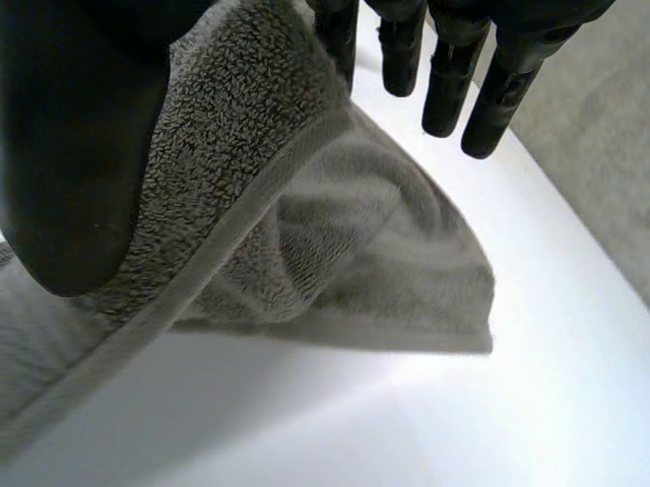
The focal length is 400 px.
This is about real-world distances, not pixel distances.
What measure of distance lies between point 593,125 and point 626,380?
0.382 m

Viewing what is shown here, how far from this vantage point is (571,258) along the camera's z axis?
53.5 centimetres

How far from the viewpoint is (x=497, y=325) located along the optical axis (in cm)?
38.7

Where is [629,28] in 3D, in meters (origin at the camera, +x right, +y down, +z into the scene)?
(0.440, -0.303, 0.569)

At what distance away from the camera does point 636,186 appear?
574 millimetres

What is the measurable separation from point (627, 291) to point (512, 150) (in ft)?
0.873

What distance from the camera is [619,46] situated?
0.578m

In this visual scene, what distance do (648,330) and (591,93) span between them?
35.5 centimetres

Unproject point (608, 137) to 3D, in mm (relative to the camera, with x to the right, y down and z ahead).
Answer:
(431, -154, 594)

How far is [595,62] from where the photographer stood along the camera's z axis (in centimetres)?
60.0

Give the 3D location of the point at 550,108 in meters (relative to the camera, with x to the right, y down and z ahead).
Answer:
(0.377, -0.217, 0.652)

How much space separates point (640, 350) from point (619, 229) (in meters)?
0.191

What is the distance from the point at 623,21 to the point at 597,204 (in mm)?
263

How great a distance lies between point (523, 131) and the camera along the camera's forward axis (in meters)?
0.687

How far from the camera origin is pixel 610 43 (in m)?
0.585

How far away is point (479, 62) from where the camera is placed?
2.413 ft

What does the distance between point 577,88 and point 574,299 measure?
1.157 ft

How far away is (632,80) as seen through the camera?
0.568 m
